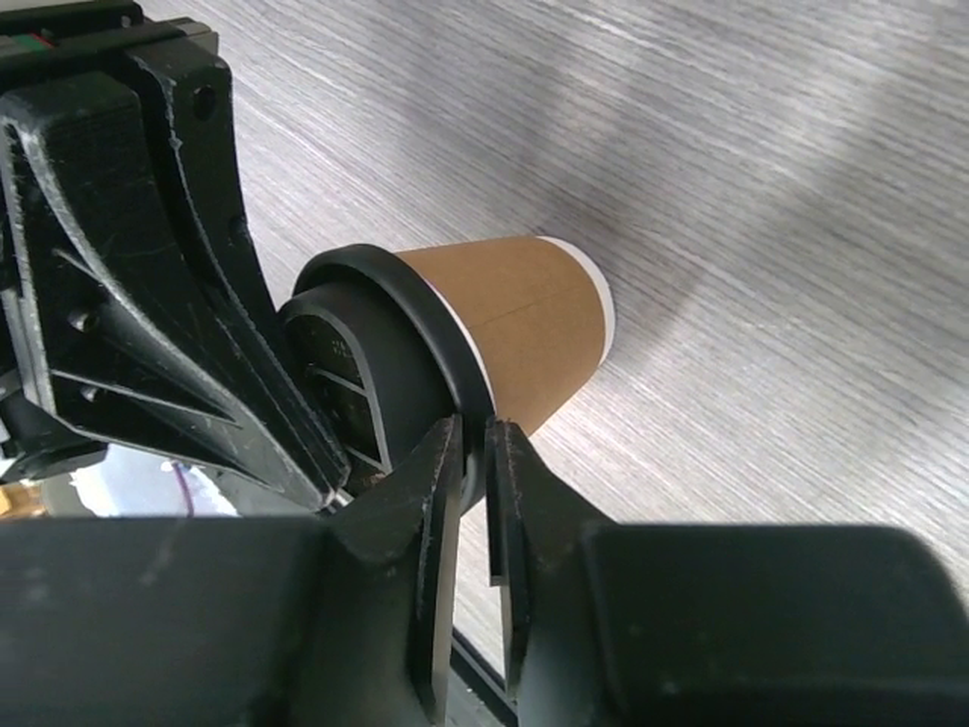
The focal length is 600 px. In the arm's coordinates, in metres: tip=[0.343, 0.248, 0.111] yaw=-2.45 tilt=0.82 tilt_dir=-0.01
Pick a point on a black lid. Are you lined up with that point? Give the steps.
Black lid: at (386, 364)
Spot straight below the gripper: (526, 405)
Offset right in the picture ≈ -0.018 m
Offset up in the picture ≈ 0.017 m
Picture right, in the arm's axes = (cos(yaw), sin(yaw)) = (cos(-2.45), sin(-2.45)) = (-0.770, -0.638)
Picture up, in the arm's axes = (-sin(yaw), cos(yaw)) = (0.638, -0.770)
Move = offset right × picture right + offset up × picture up = -0.018 × (-0.770, -0.638) + 0.017 × (0.638, -0.770) = (0.025, -0.002) m
Goal = tip + move = (0.343, 0.248) + (0.025, -0.002) = (0.368, 0.246) m
Distance to move = √(0.025² + (-0.002)²) = 0.025 m
Lined up (within 0.02 m)? 0.025 ≥ 0.02, so no
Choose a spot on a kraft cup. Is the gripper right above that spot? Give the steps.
Kraft cup: at (523, 324)
Spot straight below the gripper: (526, 405)
Offset right in the picture ≈ -0.011 m
Offset up in the picture ≈ 0.017 m
Picture right, in the arm's axes = (cos(yaw), sin(yaw)) = (cos(-2.45), sin(-2.45)) = (-0.770, -0.638)
Picture up, in the arm's axes = (-sin(yaw), cos(yaw)) = (0.638, -0.770)
Move = offset right × picture right + offset up × picture up = -0.011 × (-0.770, -0.638) + 0.017 × (0.638, -0.770) = (0.019, -0.006) m
Goal = tip + move = (0.343, 0.248) + (0.019, -0.006) = (0.362, 0.242) m
Distance to move = √(0.019² + (-0.006)²) = 0.01992 m
Lined up (within 0.02 m)? 0.01992 < 0.02, so yes
